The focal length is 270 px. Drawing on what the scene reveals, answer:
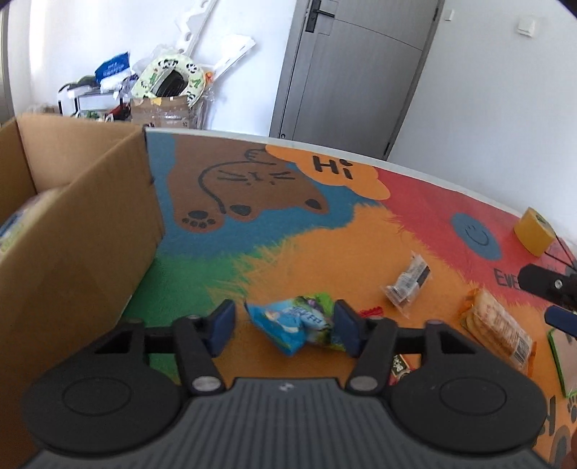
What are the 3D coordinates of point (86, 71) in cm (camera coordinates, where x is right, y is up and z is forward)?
(-144.9, 123.8, 124.2)

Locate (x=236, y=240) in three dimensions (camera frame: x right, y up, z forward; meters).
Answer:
(-0.038, 0.001, 0.208)

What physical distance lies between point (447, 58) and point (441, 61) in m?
0.054

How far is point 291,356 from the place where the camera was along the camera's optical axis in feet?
0.492

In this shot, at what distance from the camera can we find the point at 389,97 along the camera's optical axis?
148.5cm

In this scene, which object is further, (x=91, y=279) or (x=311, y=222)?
(x=311, y=222)

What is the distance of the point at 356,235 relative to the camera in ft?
0.788

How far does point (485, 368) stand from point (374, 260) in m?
0.170

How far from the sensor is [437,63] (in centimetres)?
112.7

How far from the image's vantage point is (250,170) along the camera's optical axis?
0.926 feet

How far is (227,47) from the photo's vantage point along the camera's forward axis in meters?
1.230

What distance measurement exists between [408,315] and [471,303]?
65 millimetres

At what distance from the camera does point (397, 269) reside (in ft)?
0.718

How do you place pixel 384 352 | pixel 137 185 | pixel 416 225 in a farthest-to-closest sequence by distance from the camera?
pixel 416 225 → pixel 137 185 → pixel 384 352

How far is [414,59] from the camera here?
1265mm

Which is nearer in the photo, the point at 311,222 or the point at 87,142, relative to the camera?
the point at 87,142

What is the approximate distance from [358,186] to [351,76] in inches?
58.96
